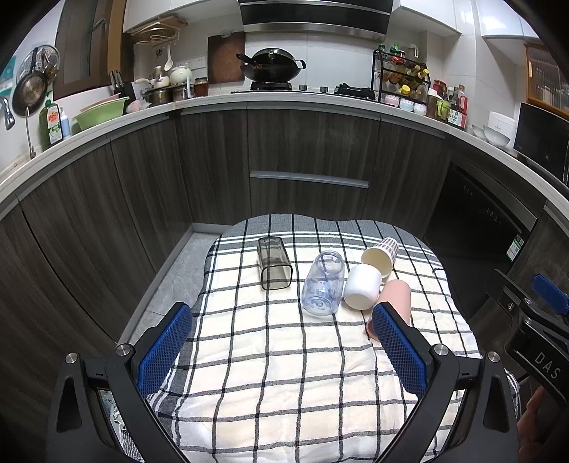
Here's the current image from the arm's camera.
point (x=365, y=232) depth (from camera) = 58.2 cm
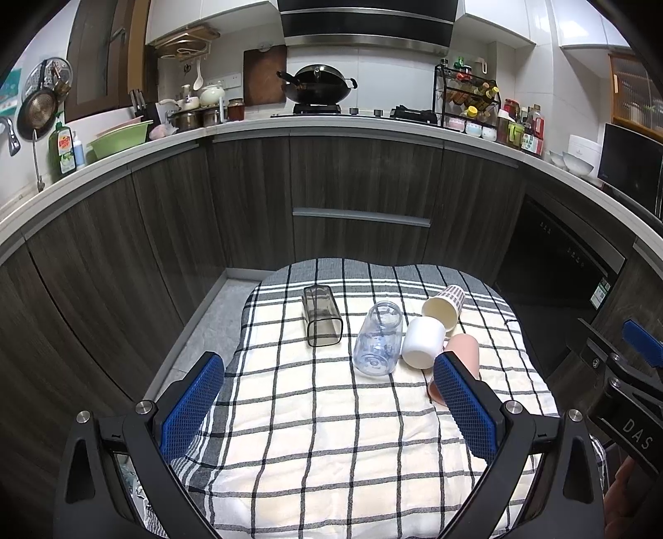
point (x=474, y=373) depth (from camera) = 30.4 cm
